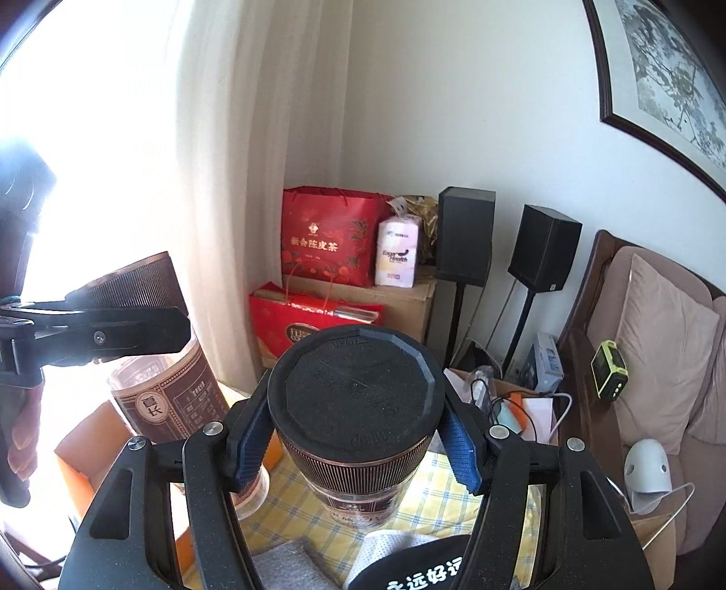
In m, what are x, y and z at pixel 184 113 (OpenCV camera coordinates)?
(-0.292, -0.321, 0.328)

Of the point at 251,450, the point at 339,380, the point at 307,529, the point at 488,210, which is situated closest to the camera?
the point at 251,450

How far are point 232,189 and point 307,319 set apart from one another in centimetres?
32.4

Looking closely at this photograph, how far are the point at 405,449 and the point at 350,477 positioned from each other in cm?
2.0

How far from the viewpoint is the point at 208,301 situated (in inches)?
19.80

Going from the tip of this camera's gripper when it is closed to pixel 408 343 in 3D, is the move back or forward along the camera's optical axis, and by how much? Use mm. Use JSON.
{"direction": "back", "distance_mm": 22}

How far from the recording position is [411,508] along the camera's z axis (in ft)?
0.934

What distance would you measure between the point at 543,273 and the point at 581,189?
0.360 m

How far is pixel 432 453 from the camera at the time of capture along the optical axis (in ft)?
1.171

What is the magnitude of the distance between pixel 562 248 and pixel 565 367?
0.374 meters

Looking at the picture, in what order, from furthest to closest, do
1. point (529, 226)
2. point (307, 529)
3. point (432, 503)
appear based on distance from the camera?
point (529, 226) → point (432, 503) → point (307, 529)

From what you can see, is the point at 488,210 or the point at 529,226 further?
the point at 529,226

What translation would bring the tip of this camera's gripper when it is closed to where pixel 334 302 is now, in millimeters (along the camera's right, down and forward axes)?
(-50, -34, 511)

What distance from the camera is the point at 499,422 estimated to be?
21.56 inches

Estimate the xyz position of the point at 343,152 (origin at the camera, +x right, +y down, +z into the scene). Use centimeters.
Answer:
(-4.1, -50.2, 84.5)

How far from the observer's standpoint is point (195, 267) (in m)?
0.454

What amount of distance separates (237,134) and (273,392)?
0.511 metres

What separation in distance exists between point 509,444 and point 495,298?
91.7cm

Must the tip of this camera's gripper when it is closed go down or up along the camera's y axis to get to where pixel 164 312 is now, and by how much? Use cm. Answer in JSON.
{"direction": "up", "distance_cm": 3.2}

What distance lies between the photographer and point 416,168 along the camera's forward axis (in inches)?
31.64

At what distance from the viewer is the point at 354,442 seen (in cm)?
7.6

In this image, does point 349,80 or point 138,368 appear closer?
point 138,368

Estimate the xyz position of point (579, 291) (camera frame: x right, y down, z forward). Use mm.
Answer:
(768, -36, 732)

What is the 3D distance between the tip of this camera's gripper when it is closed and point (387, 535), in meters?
0.256

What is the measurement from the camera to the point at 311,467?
7.9 cm

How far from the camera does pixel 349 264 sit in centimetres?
63.1
